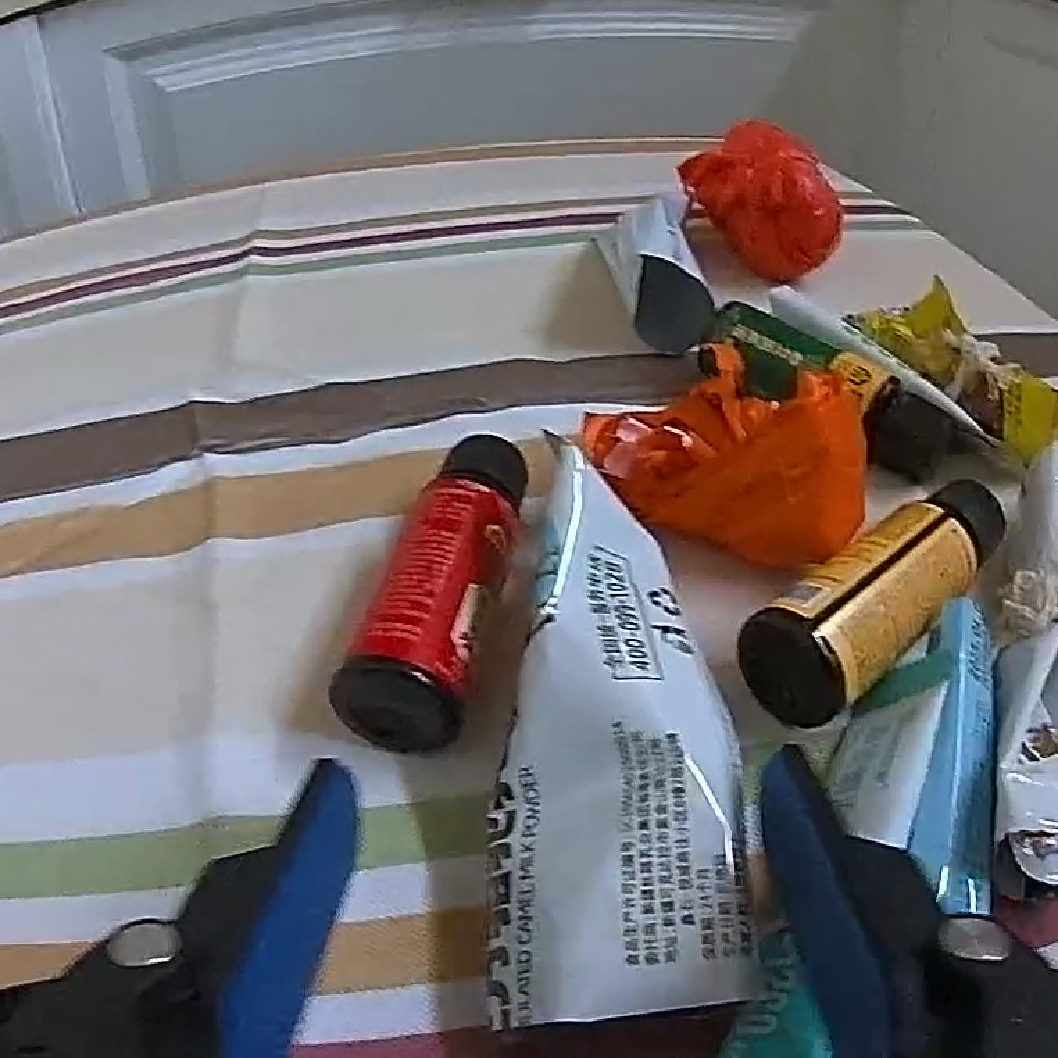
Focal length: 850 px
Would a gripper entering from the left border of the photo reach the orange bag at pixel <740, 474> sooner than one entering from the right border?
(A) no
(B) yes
(A) no
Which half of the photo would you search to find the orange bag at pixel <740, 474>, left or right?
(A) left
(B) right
(B) right
